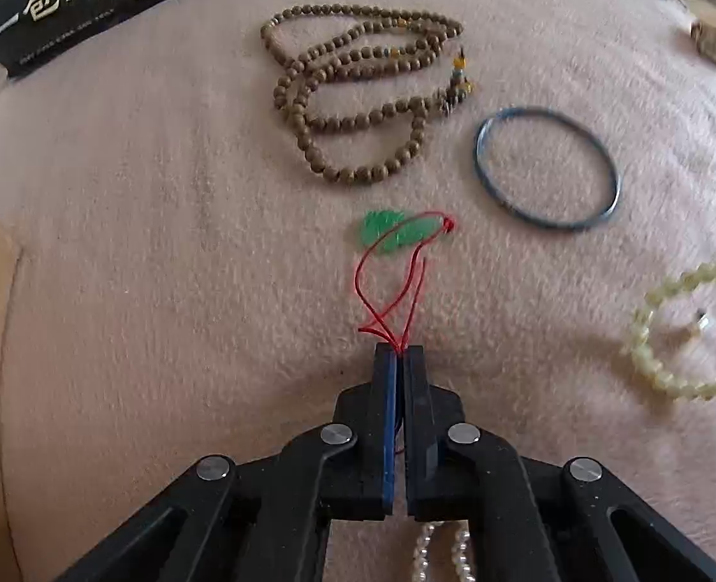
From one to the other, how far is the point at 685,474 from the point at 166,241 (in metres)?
0.225

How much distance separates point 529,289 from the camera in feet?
0.431

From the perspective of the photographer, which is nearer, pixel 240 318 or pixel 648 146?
pixel 240 318

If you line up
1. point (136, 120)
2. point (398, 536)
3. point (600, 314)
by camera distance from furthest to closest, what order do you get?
point (136, 120) → point (600, 314) → point (398, 536)

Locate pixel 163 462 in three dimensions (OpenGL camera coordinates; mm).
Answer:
(-68, -60, -115)

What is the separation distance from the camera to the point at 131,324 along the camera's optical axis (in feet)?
0.440

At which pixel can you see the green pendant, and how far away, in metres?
[394, 230], 0.142 metres

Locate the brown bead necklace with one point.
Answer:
(356,90)

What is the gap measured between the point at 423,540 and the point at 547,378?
6.7cm

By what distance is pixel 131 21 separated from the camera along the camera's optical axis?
9.19 inches

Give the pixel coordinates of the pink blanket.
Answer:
(139,236)

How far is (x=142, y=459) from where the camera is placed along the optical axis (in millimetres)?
115

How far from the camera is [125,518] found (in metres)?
0.107

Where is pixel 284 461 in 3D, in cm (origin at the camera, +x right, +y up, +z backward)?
(-1.5, -3.4, -7.2)

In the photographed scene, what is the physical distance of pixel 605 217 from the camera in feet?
0.454

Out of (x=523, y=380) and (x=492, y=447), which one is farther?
(x=523, y=380)

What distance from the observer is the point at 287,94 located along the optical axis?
17.3 cm

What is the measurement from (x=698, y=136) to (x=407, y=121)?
18.5 centimetres

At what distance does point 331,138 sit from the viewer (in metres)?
0.162

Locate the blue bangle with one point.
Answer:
(547, 166)
